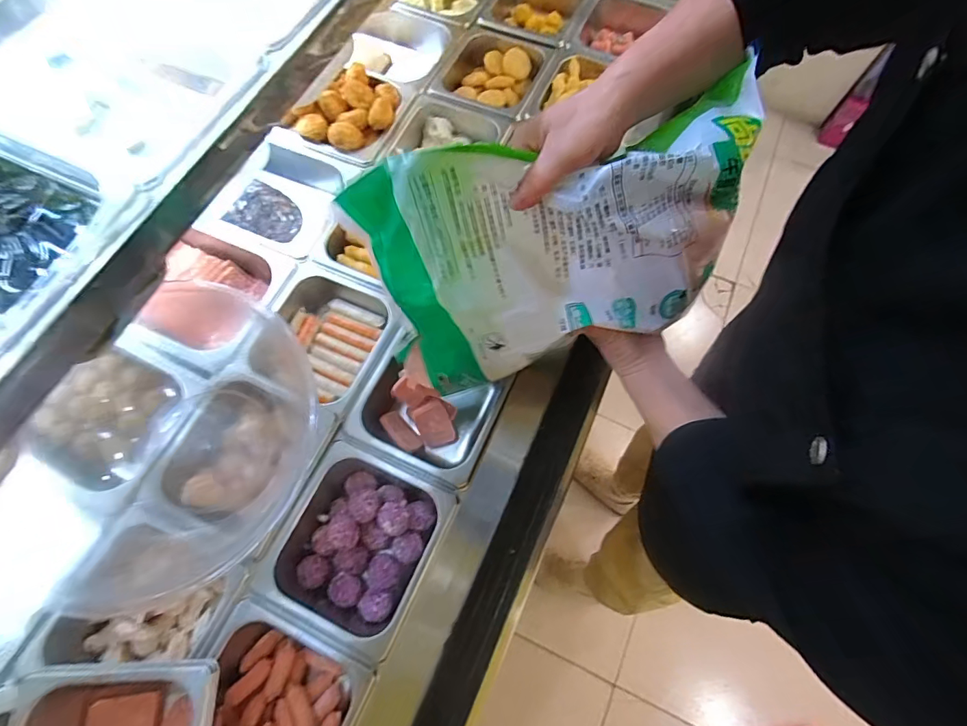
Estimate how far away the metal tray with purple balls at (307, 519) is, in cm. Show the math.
Edge pixels: (393, 465), (312, 629)
Physical size ≈ 19.9 cm
Apparent size = √((393 − 312)² + (629 − 465)²) = 183 px
Focal length ≈ 460 px
Depth = focal length × physical size ÷ apparent size = 460 × 19.9 ÷ 183 = 50.0 cm
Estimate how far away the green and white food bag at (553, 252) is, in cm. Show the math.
Edge pixels: (343, 224), (761, 97)
Physical size ≈ 39.7 cm
Apparent size = √((761 − 343)² + (224 − 97)²) = 437 px
Depth = focal length × physical size ÷ apparent size = 460 × 39.7 ÷ 437 = 41.8 cm
